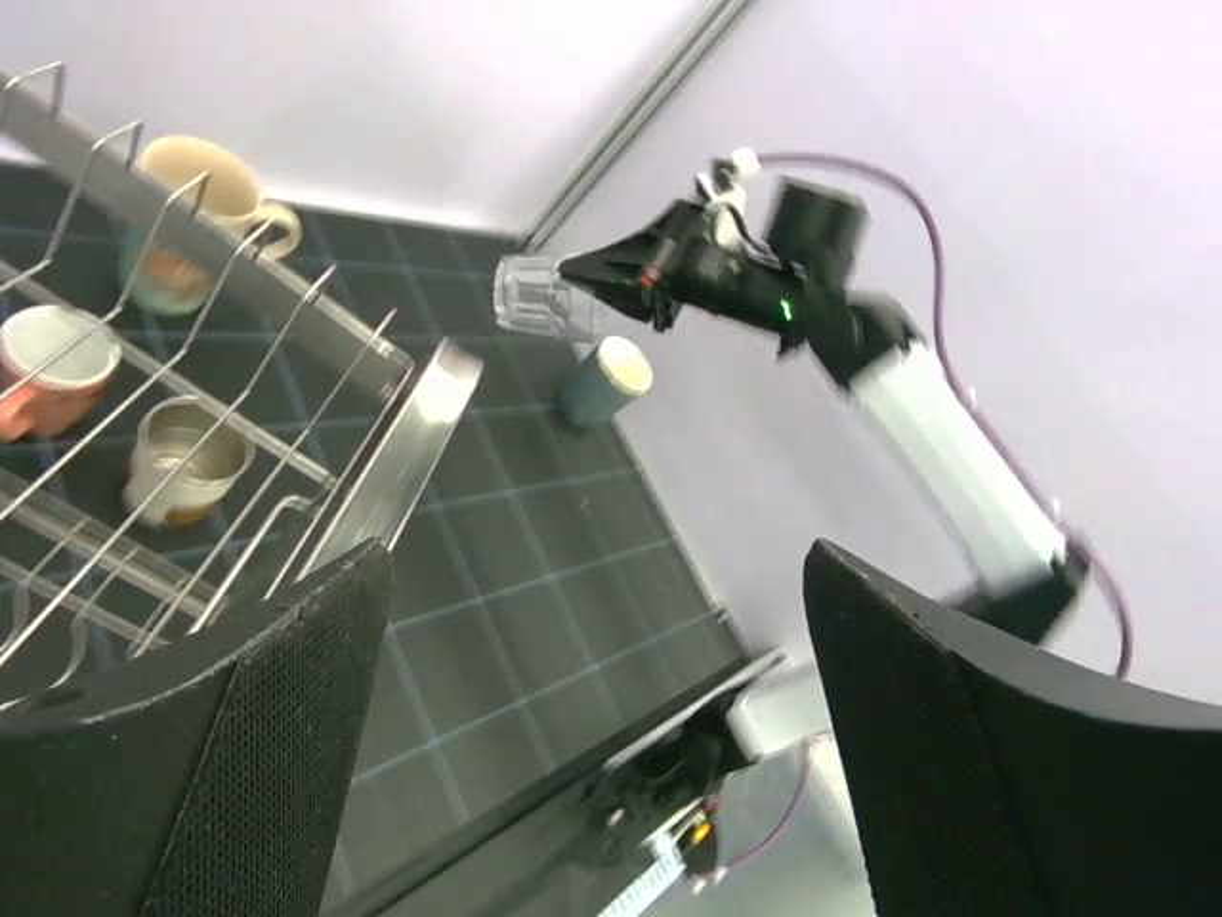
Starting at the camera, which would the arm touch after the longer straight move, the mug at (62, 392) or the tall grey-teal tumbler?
the tall grey-teal tumbler
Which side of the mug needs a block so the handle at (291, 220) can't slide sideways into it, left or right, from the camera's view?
right
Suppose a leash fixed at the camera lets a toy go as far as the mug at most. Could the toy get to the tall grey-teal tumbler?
no
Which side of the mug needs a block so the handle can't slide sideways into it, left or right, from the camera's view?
right
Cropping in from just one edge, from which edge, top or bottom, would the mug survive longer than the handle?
top
